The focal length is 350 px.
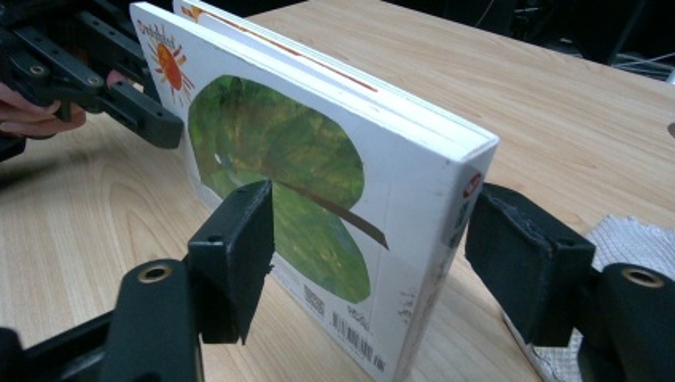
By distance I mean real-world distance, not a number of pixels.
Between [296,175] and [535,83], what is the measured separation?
0.346m

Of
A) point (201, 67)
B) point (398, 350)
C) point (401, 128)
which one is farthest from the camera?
point (201, 67)

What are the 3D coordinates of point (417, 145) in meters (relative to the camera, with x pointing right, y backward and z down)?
(0.016, -0.070, -0.009)

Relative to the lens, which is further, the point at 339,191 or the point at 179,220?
the point at 179,220

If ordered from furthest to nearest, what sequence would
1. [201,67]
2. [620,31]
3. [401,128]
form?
[620,31] → [201,67] → [401,128]

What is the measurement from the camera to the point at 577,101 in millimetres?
329

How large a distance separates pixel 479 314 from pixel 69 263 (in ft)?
0.793

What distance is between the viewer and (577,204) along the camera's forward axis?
0.232m

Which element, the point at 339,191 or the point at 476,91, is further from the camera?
the point at 476,91

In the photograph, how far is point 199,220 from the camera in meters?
0.233

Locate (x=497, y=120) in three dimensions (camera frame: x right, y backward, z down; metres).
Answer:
(0.144, -0.309, -0.063)

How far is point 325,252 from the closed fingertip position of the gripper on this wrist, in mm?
22

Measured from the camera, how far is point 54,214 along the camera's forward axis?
242 millimetres

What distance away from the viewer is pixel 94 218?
0.238m

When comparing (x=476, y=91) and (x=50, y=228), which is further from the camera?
(x=476, y=91)

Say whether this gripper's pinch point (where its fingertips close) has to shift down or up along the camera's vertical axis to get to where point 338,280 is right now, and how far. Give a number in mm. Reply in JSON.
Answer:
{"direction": "down", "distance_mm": 26}

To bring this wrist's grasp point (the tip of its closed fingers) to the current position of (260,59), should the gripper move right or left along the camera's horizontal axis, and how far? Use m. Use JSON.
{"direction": "left", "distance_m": 0.031}

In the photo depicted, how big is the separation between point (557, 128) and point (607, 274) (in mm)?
283

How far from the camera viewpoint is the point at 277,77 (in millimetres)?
92

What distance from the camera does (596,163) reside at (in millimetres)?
262

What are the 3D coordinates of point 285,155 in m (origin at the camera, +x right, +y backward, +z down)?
(-0.016, -0.108, -0.011)

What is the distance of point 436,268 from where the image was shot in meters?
0.084

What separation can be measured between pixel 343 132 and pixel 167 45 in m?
0.124

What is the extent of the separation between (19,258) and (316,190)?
0.745 ft

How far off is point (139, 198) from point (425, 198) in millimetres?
241

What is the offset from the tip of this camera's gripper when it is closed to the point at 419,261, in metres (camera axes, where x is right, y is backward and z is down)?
(0.011, 0.028, 0.011)

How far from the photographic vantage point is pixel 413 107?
0.080m
